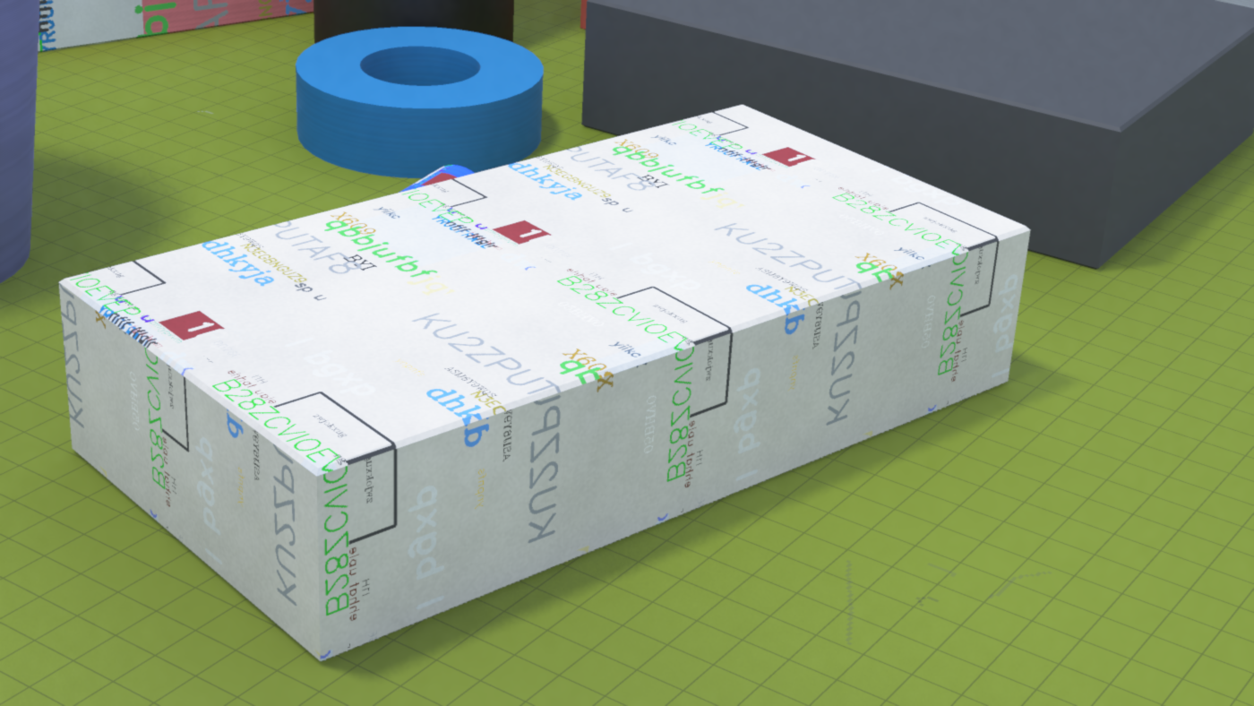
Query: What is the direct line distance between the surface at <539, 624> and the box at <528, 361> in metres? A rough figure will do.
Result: 0.05 m.
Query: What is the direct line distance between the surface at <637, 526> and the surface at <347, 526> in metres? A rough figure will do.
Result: 0.07 m.
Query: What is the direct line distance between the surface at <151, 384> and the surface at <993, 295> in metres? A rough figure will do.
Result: 0.17 m.
